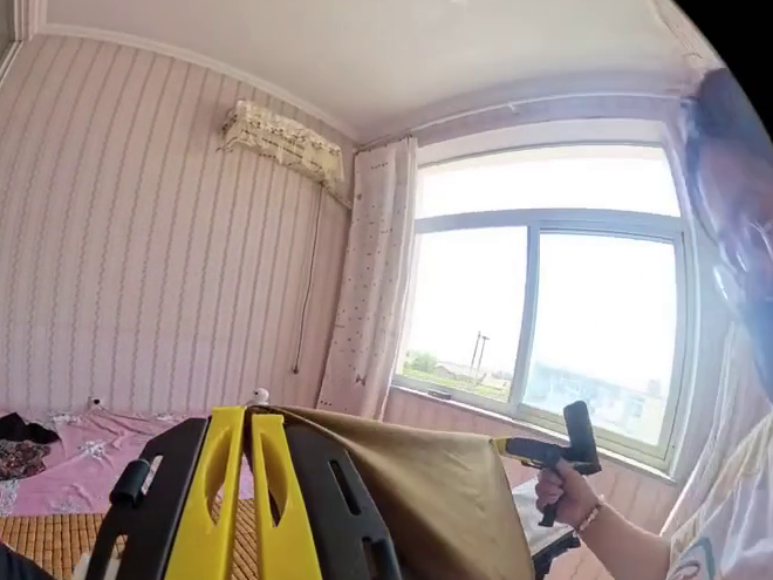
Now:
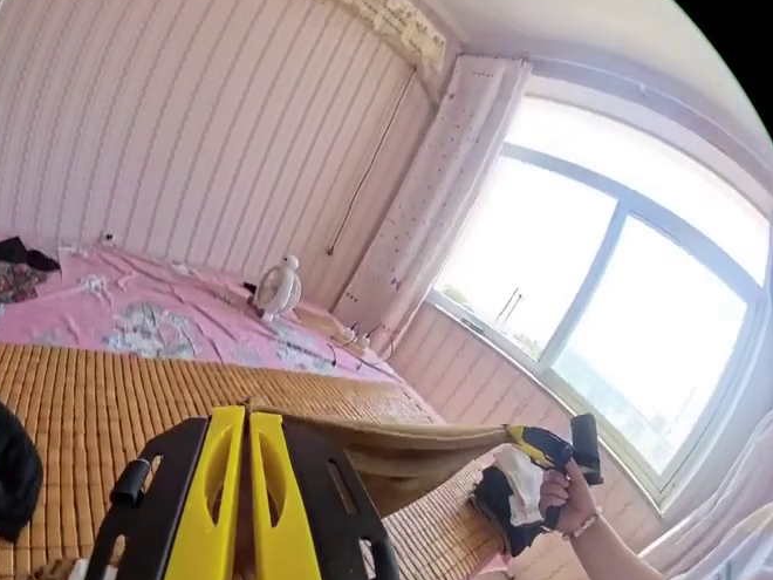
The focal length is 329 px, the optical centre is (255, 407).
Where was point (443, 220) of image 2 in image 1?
[385, 311]
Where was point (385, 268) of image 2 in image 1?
[348, 370]
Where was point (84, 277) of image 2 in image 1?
[83, 443]
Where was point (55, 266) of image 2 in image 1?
[55, 437]
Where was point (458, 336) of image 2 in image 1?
[430, 409]
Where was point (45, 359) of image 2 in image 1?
[66, 526]
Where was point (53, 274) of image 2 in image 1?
[55, 445]
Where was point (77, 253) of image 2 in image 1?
[72, 421]
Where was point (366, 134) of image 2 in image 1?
[297, 256]
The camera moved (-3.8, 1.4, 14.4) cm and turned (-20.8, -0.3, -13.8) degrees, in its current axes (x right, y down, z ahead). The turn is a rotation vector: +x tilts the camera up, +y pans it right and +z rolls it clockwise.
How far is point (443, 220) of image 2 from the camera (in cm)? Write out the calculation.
In image 1: (385, 311)
Lens distortion: too large to triangulate
Depth ~ 181.1 cm
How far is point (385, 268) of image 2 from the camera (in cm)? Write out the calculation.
In image 1: (348, 370)
Lens distortion: too large to triangulate
Depth ~ 217.2 cm
